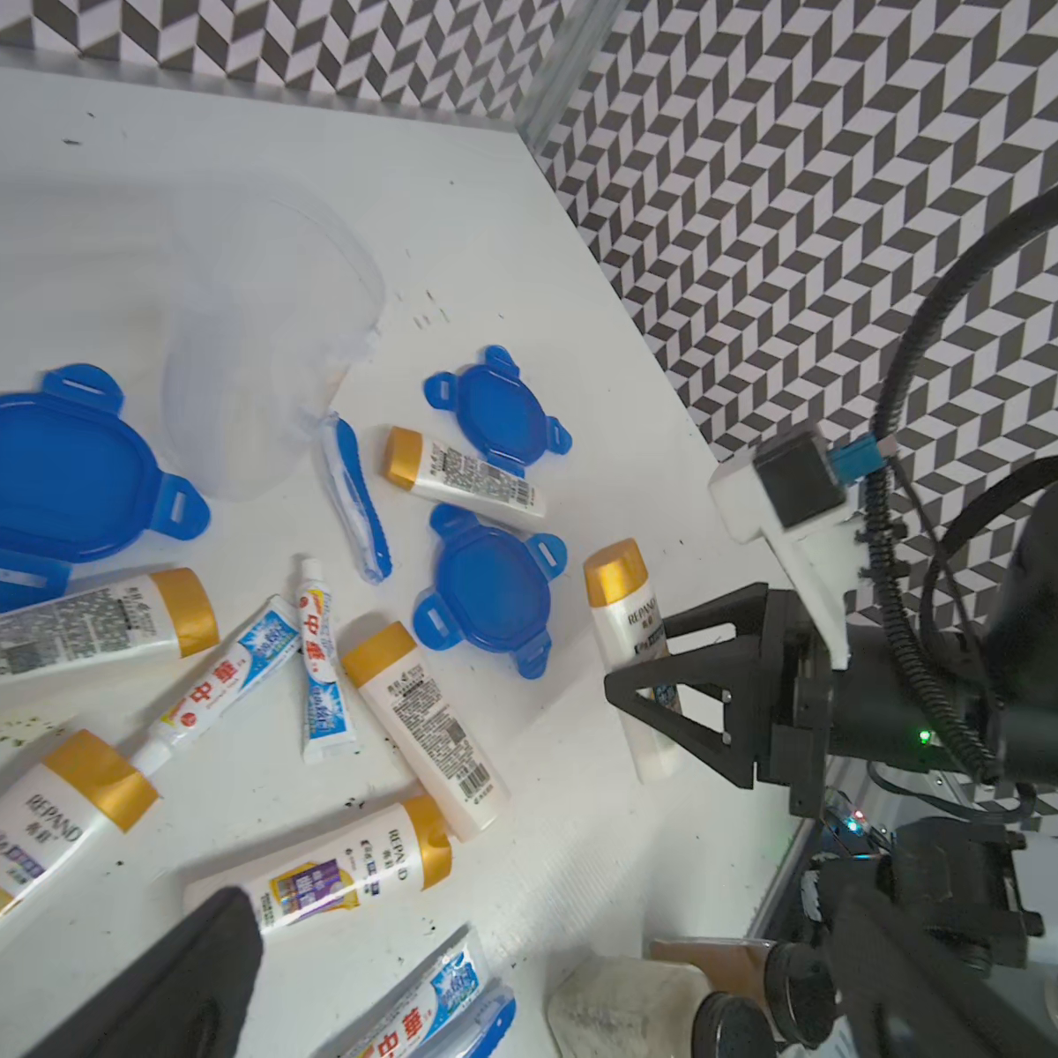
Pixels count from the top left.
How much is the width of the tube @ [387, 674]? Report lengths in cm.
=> 3.6 centimeters
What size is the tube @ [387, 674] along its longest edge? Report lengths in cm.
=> 11.9 centimeters
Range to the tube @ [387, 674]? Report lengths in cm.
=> 33.4 centimeters
